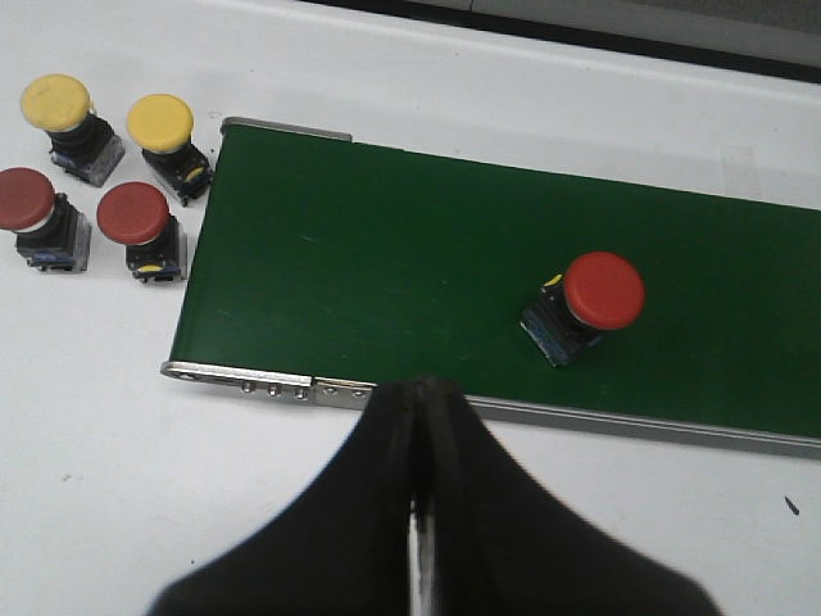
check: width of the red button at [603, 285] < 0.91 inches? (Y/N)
N
